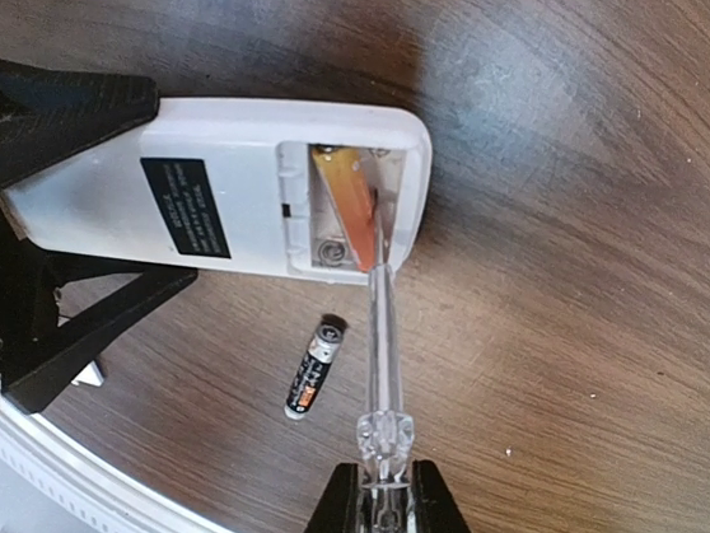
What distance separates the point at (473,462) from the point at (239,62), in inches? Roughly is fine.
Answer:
Roughly 7 inches.
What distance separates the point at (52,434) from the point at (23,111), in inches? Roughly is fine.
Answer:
Roughly 9 inches.
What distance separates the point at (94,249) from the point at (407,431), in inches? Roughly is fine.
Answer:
Roughly 4 inches.
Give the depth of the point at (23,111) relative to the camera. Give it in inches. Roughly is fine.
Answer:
Roughly 3 inches.
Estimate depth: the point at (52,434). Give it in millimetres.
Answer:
Roughly 226 millimetres.
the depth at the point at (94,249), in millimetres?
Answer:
Roughly 120 millimetres.
